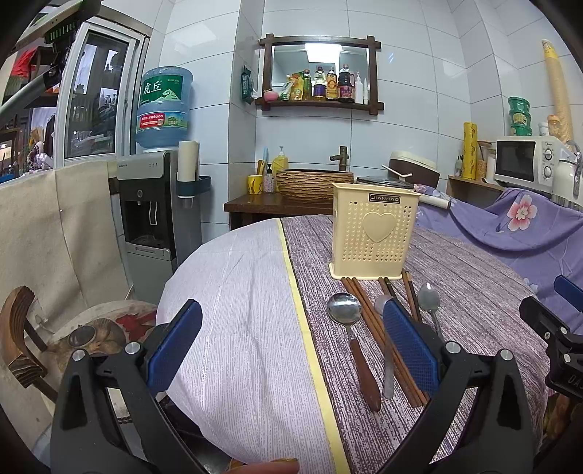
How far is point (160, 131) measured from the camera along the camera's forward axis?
758 mm

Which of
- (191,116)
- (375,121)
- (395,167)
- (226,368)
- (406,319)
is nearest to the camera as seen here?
(406,319)

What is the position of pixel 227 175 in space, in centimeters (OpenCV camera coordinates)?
(-30.1, -28.1, 100.3)

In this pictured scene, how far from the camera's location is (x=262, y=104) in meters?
1.180

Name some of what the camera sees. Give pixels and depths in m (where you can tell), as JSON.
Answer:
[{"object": "cream perforated utensil holder", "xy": [374, 235], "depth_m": 0.340}, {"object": "water dispenser", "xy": [157, 204]}, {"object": "pale cloth", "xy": [237, 292], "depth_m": 0.324}, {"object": "wooden-handled spoon", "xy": [346, 312], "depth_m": 0.260}]

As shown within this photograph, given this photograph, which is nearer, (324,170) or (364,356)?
(364,356)

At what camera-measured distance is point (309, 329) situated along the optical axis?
253 mm

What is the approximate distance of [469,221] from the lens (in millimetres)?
721

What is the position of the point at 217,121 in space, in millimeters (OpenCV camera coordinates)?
(-348, -540, 923)

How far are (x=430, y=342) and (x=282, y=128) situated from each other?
1.391 m

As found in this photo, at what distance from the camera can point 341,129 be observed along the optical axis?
122.1 centimetres

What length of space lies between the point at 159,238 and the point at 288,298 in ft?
2.625

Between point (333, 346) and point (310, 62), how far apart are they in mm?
1506

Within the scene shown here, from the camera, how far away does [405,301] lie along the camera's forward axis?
299 millimetres

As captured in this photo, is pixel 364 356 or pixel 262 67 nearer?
pixel 364 356

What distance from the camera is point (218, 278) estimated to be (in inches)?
14.10

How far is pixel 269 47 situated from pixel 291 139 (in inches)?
26.50

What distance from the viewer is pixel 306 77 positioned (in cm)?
107.3
